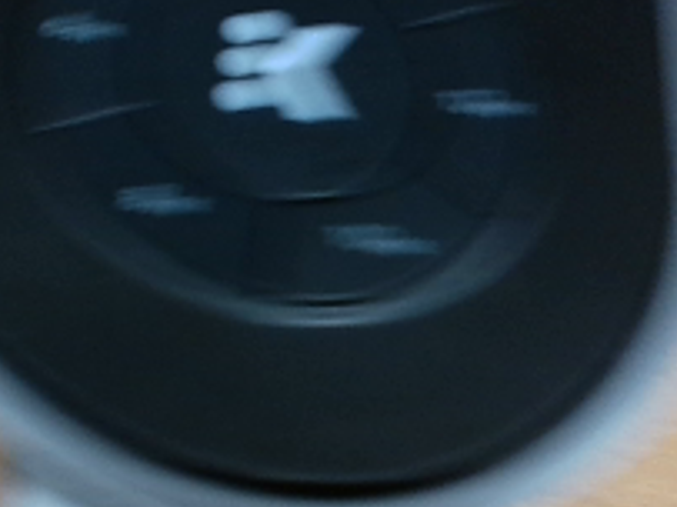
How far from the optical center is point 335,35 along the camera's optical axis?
0.448 ft

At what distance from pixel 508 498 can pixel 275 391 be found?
2.9cm

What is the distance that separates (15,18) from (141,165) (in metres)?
0.027

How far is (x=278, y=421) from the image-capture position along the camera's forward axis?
11.5 centimetres

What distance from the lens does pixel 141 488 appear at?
0.110 metres

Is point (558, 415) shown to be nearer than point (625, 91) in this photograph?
Yes

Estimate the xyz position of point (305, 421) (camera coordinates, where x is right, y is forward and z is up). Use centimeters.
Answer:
(-0.4, 11.6, -1.9)

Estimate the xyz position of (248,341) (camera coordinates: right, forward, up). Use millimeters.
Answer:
(-10, 118, -10)

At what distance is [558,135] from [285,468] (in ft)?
0.189

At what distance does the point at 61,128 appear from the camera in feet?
0.409

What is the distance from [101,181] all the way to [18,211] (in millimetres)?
10

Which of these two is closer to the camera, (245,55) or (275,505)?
(275,505)

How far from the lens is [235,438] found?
11.3 centimetres

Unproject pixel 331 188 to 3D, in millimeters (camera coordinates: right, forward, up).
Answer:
(-1, 127, 8)

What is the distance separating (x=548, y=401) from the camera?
0.398 feet

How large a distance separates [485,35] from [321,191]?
34 millimetres

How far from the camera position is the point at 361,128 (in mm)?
131

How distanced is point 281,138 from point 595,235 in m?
0.042

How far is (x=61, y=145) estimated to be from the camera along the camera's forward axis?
12.4cm

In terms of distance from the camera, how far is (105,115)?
126 millimetres
